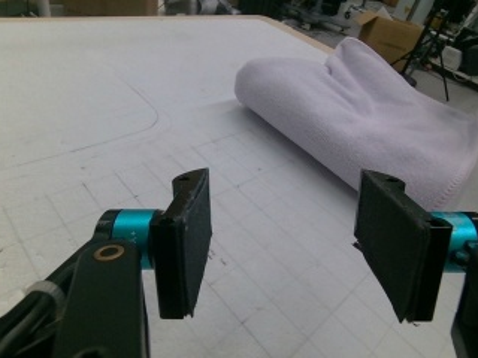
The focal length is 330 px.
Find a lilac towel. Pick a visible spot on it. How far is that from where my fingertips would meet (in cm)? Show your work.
Where the fingertips would meet: pixel (280, 200), depth ~ 11.4 cm
Lilac towel: pixel (344, 106), depth ~ 26.2 cm
Ahead = object depth - fingertip depth = 26.2 - 11.4 = 14.8 cm
Right of the fingertips ~ 6.4 cm
Down from the fingertips ~ -6.6 cm
Total distance = sqrt(ahead**2 + right**2 + down**2) = sqrt(14.8**2 + 6.4**2 + (-6.6)**2) = 17.4 cm
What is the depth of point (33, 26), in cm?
33.8
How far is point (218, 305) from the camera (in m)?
0.15
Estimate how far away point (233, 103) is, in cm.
30.5
